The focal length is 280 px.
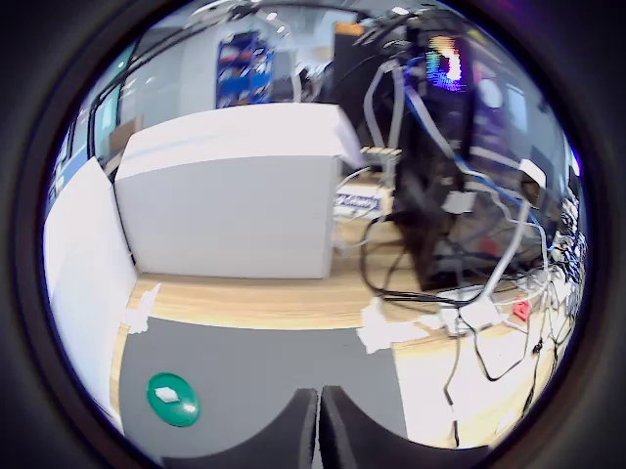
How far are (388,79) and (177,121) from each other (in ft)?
1.041

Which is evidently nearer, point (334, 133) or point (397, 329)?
point (334, 133)

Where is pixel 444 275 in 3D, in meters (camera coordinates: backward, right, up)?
(-0.379, 0.196, -0.050)

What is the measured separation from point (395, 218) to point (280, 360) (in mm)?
313

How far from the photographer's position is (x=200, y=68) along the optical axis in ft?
9.544

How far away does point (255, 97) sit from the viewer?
339.2 cm

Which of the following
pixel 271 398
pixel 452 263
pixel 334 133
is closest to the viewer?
pixel 271 398

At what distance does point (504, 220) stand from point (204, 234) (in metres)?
0.443

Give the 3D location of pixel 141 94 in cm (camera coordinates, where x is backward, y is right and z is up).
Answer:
(-248.7, -274.5, 233.7)

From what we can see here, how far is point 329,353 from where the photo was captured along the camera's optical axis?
309 mm

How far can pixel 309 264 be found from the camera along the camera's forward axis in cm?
39.6

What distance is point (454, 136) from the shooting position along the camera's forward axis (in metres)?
0.267

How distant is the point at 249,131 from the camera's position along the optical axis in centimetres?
29.7

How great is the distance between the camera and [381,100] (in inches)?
13.95

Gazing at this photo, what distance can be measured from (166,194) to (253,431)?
0.314 metres

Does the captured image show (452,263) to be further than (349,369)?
Yes

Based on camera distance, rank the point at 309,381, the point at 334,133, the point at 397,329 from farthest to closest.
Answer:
the point at 397,329 > the point at 334,133 > the point at 309,381

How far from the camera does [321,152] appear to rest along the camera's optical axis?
0.293m

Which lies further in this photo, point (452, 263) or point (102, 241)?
point (452, 263)

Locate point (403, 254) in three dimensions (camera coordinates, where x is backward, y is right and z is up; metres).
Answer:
(-0.458, 0.150, -0.021)

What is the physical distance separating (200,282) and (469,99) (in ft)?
1.531

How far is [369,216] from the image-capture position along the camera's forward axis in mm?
551

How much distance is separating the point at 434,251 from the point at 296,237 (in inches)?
7.46
